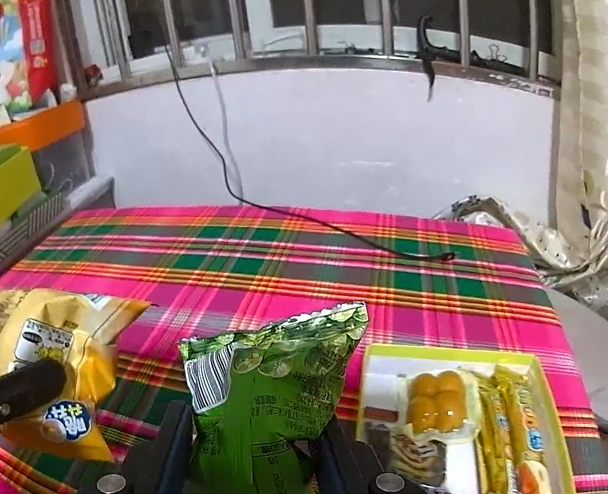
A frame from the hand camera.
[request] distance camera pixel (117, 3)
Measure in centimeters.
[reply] Pixel (117, 3) sits 67.4 cm from the camera.
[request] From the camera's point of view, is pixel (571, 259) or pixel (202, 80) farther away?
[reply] From the camera's viewpoint, the farther of pixel (202, 80) and pixel (571, 259) is pixel (202, 80).
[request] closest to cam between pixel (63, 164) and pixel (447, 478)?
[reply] Looking at pixel (63, 164) and pixel (447, 478), what sits nearer the lens is pixel (447, 478).
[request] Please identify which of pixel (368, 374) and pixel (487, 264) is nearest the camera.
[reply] Between pixel (368, 374) and pixel (487, 264), the one closer to the camera is pixel (368, 374).
